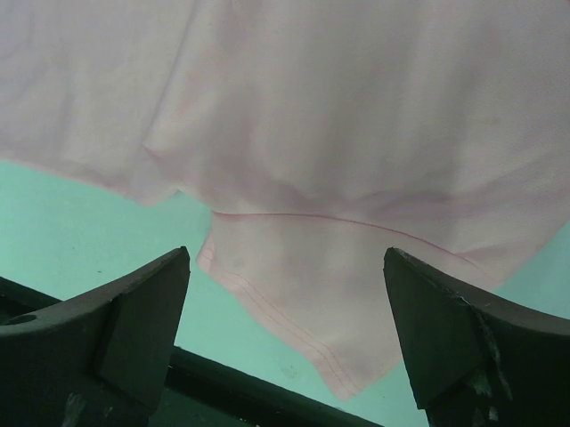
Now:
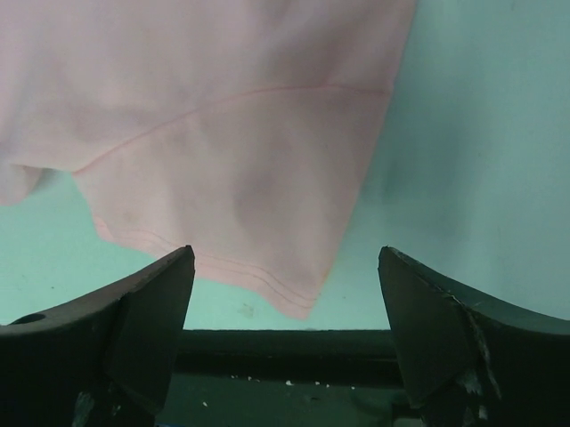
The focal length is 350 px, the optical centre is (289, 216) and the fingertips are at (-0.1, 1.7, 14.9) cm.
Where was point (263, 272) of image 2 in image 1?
[328, 351]
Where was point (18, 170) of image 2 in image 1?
[173, 191]
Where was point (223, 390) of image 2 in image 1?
out of view
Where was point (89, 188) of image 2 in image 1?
[222, 229]
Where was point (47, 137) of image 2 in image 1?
[216, 181]
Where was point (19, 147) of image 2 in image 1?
[190, 180]
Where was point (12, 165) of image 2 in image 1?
[174, 188]
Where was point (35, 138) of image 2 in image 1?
[205, 177]
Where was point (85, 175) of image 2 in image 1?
[225, 219]
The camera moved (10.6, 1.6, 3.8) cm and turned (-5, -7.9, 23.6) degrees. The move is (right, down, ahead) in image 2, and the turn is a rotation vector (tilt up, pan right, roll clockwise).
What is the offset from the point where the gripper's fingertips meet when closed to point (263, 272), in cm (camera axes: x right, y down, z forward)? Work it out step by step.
In image 1: (328, 351)
Lens distortion: small
Corrected for the turn = (328, 351) rotated by (5, 7.9, -23.6) degrees = (421, 285)
Shift in x = 421 - 263 = 158 px
Pixels from centre = 421 - 289 = 132 px
Depth = (focal length * move right - pixels from centre * move ahead) / shift = (350 * 10.6 - 132 * 3.8) / 158 = (3710 - 501.6) / 158 = 3208.4 / 158 = 20.3 cm
Right of the camera = (x - centre x) * depth / focal length = (263 - 289) * 20.3 / 350 = -1.5 cm
Down from the camera = (y - centre y) * depth / focal length = (272 - 216) * 20.3 / 350 = 3.2 cm
From the fingertips = (right, down, depth) - fingertips = (-1.5, 3.2, 20.3) - (-0.1, 1.7, 14.9) = (-1.4, 1.5, 5.4) cm
Between the fingers? no
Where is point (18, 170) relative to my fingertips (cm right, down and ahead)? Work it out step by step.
In image 1: (173, 191)
Lens distortion: small
Corrected for the turn = (173, 191) rotated by (5, 7.9, -23.6) degrees = (217, 200)
Shift in x = 217 - 18 = 199 px
Pixels from centre = 217 - 289 = -72 px
Depth = (focal length * move right - pixels from centre * move ahead) / shift = (350 * 10.6 - (-72) * 3.8) / 199 = (3710 - (-273.6)) / 199 = 3983.6 / 199 = 20.0 cm
Right of the camera: about -15.7 cm
Down from the camera: about -2.7 cm
From the fingertips = (right, down, depth) - fingertips = (-15.7, -2.7, 20.0) - (-0.1, 1.7, 14.9) = (-15.6, -4.4, 5.1) cm
Between the fingers? no
